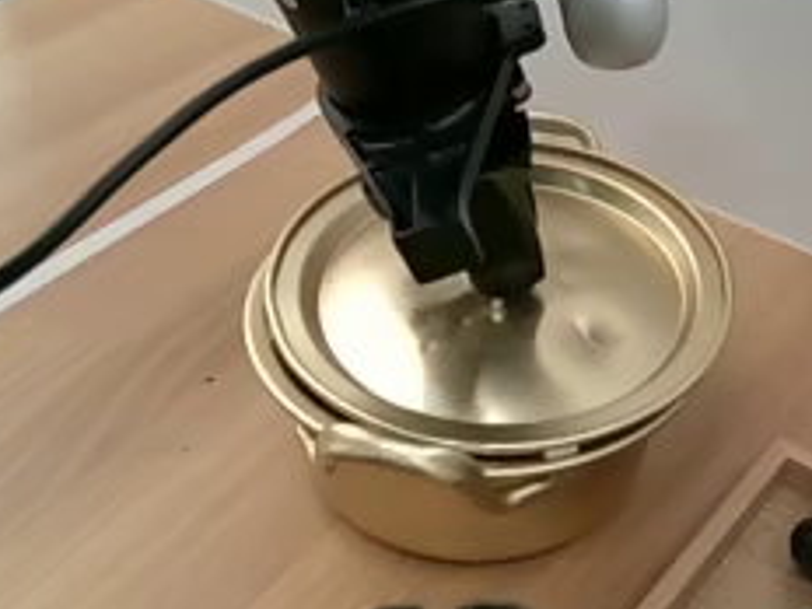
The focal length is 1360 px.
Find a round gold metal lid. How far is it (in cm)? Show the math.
Location: (572, 362)
Edge pixels: (278, 346), (725, 265)
Span in pixels = √((725 − 278)² + (346 − 265)²) = 454 px
True span ≈ 16.6 cm
Depth = focal length × true span ÷ span in pixels = 1360 × 16.6 ÷ 454 = 49.7 cm
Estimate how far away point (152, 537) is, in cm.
48.9
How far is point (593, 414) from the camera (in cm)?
45.1
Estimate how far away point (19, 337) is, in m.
0.57
